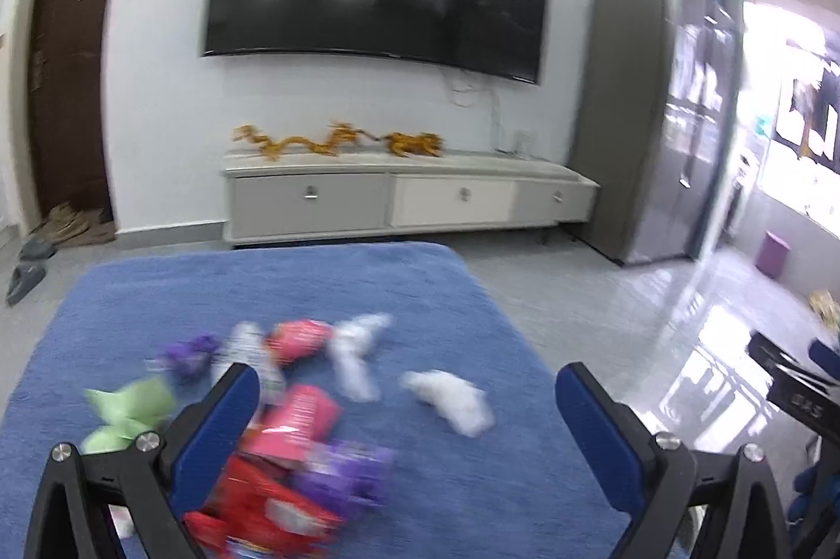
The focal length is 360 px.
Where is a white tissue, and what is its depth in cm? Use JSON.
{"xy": [457, 400], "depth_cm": 27.1}
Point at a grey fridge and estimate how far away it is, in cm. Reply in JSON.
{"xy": [661, 42], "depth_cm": 117.7}
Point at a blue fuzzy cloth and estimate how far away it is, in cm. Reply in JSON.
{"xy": [499, 526], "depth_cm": 19.2}
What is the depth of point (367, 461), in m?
0.21
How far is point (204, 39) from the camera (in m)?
0.99
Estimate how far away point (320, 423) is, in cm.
24.3
